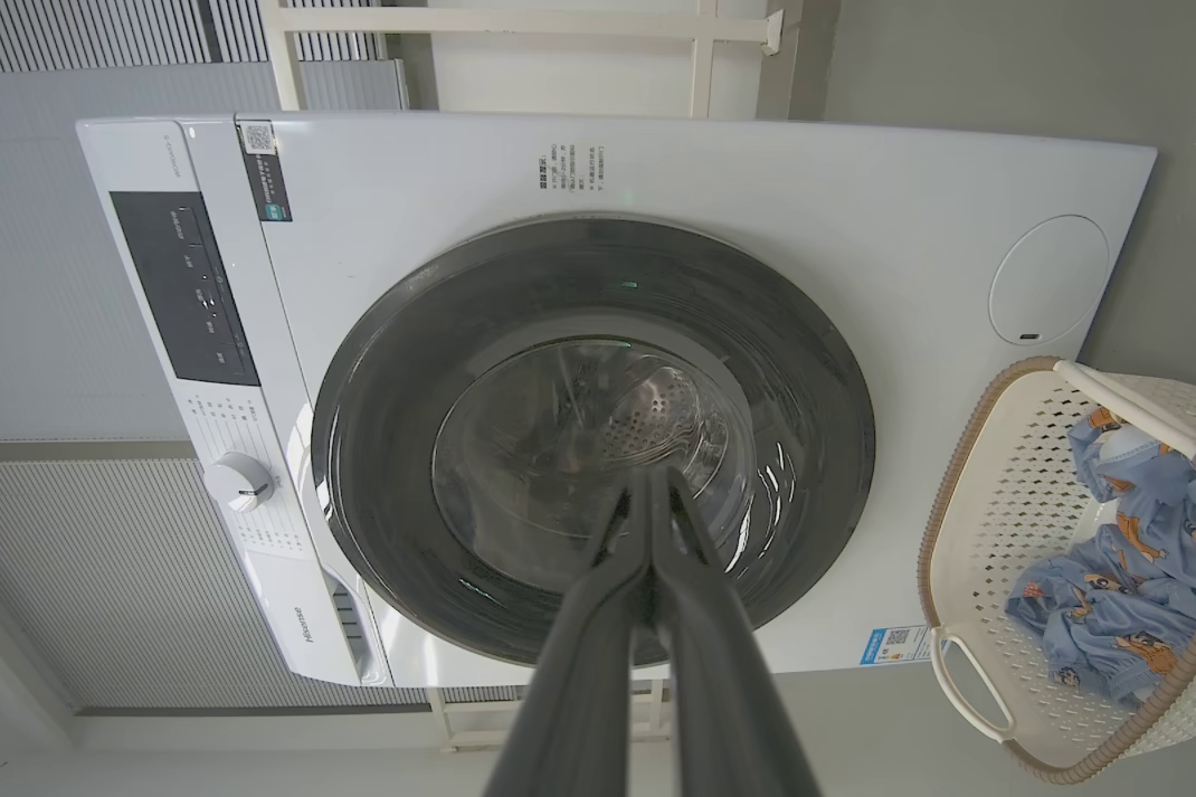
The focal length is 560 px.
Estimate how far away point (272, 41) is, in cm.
93.1
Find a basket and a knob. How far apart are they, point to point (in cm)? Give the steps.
Basket: pixel (1018, 510), depth ≈ 49.0 cm
Knob: pixel (238, 480), depth ≈ 45.9 cm
Difference across the image ≈ 67.9 cm
Depth difference = 49.0 - 45.9 = 3.1 cm
Distance = √(difference across the image² + depth difference²) = √(67.9² + 3.1²) = 68.0 cm
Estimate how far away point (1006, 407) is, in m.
0.440
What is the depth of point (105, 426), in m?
1.365
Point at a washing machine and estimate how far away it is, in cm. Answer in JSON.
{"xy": [482, 309], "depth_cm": 37.1}
